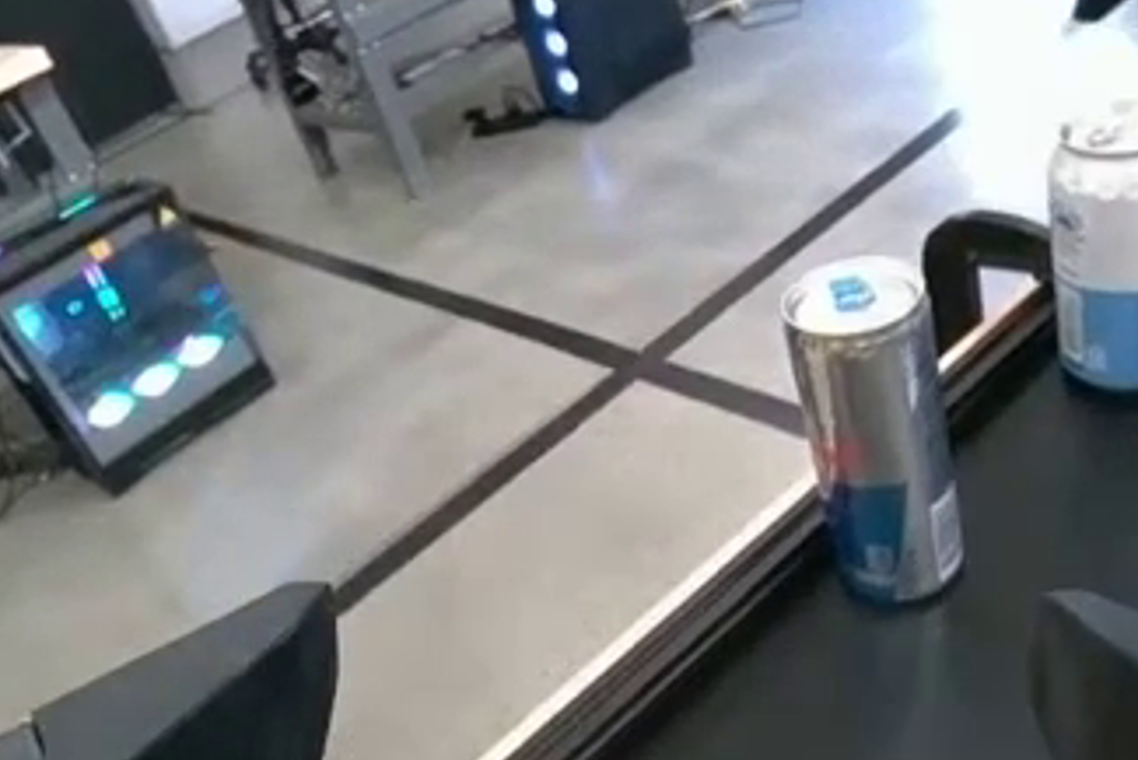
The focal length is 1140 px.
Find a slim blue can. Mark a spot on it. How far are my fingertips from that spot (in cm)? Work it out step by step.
Where the fingertips would meet: at (695, 646), depth ≈ 11.0 cm
Slim blue can: at (873, 436), depth ≈ 41.8 cm
Ahead = object depth - fingertip depth = 41.8 - 11.0 = 30.8 cm
Right of the fingertips ≈ 9.4 cm
Down from the fingertips ≈ -2.4 cm
Straight-line distance = √(ahead² + right² + down²) = √(30.8² + 9.4² + (-2.4)²) = 32.3 cm
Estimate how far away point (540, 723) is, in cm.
45.3
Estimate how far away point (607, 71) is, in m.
3.447
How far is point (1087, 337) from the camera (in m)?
0.518
